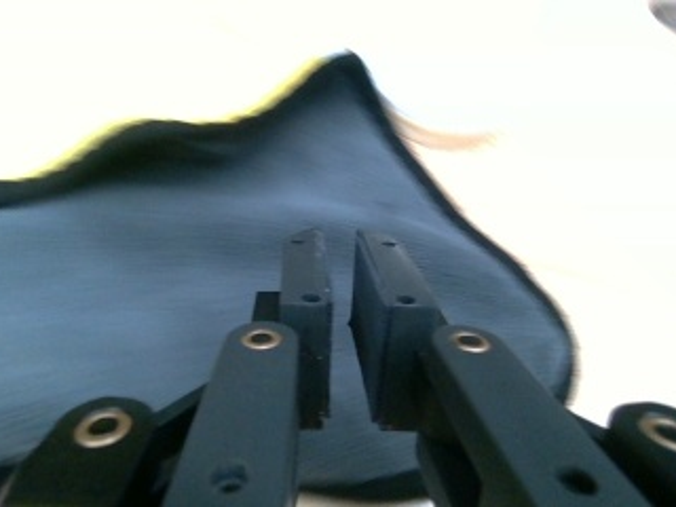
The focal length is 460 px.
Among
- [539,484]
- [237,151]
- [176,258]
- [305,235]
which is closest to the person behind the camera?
[539,484]

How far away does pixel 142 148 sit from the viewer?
160 millimetres

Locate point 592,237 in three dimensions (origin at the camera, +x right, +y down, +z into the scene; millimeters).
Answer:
(102, -6, 193)

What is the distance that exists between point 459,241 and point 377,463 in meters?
0.09

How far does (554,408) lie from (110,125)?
190mm

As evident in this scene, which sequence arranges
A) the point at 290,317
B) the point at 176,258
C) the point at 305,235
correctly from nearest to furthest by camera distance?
the point at 290,317
the point at 305,235
the point at 176,258

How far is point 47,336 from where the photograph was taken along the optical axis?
11.5cm

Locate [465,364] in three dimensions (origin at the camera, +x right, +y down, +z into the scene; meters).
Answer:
(0.018, 0.016, 0.067)

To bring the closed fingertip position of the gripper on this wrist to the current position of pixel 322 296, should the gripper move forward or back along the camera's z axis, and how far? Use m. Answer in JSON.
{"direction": "back", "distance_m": 0.034}

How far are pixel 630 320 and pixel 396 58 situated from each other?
0.487 ft

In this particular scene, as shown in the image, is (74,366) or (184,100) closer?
(74,366)

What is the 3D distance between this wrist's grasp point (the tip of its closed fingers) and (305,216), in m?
0.06

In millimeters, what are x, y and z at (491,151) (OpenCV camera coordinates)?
(69, -46, 213)

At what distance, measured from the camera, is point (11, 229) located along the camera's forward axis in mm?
136

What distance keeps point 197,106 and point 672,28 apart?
30.3 centimetres

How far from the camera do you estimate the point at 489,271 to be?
167 mm

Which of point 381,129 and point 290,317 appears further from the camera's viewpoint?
point 381,129

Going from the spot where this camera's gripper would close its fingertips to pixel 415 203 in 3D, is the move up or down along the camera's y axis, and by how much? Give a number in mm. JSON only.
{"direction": "up", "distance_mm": 26}

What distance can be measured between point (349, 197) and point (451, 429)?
11.6cm

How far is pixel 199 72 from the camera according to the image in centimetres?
21.2

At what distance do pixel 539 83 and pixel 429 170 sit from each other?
0.10 m

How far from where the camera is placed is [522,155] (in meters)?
0.21

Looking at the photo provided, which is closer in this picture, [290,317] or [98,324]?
[290,317]

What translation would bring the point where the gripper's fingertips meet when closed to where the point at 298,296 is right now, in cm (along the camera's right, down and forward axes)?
(-0.7, 0.1, -3.4)

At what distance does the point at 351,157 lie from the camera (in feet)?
0.60

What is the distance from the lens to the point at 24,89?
0.19 meters

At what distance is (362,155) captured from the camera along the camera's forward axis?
0.19m
